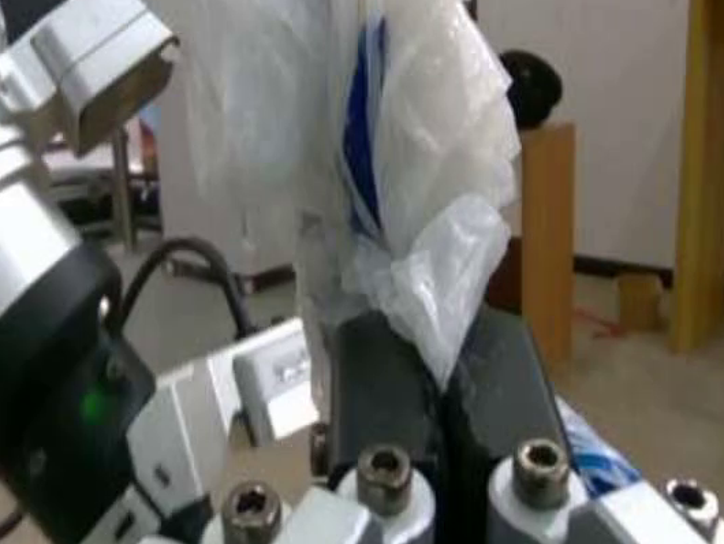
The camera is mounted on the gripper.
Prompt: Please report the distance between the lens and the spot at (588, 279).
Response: Depth: 7.2 ft.

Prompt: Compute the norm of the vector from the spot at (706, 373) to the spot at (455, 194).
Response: Around 5.2 ft, point to point.

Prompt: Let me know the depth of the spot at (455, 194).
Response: Roughly 0.4 ft.

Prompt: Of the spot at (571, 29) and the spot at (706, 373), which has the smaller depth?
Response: The spot at (706, 373) is closer.

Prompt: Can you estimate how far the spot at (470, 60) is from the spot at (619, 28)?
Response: ~7.0 ft

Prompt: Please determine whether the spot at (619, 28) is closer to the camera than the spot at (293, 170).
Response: no

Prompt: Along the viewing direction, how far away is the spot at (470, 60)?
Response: It's 0.4 ft away.

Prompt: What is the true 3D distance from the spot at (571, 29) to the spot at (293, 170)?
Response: approx 7.3 ft

